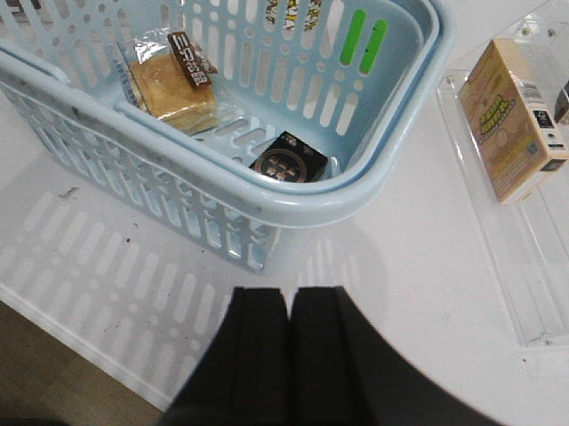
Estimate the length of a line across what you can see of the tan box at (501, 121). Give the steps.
True span: about 8.1 cm
Opposite edges: (473, 135), (544, 102)
Span in pixels = sqrt((544 - 473)^2 + (135 - 102)^2) = 78 px
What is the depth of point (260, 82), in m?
0.448
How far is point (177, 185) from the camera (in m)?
0.290
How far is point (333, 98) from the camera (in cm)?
43.1
